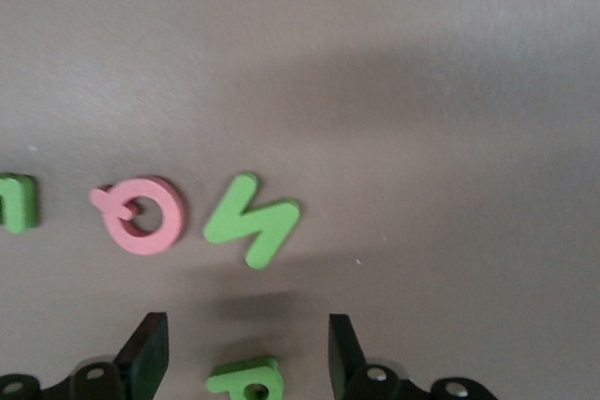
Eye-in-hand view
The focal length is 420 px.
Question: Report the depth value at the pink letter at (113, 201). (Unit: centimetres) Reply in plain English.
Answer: The distance from the camera to the pink letter at (113, 201) is 17.0 centimetres.

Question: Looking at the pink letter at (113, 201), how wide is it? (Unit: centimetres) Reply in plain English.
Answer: The estimated width of the pink letter at (113, 201) is 3.4 centimetres.

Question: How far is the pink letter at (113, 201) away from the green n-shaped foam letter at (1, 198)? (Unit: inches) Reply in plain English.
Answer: In the real scene, the pink letter at (113, 201) and the green n-shaped foam letter at (1, 198) are separated by 2.1 inches, point to point.

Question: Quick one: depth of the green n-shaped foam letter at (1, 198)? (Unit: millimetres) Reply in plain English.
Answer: The depth of the green n-shaped foam letter at (1, 198) is 179 millimetres.

